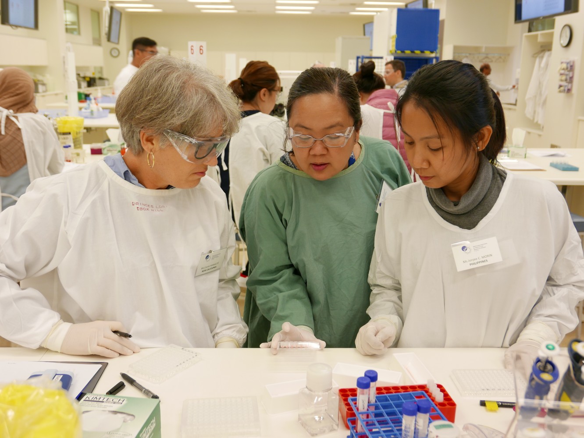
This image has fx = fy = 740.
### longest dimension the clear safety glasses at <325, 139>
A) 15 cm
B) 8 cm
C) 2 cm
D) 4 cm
A) 15 cm

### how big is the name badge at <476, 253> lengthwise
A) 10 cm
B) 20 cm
A) 10 cm

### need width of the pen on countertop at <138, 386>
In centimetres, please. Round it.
1 cm.

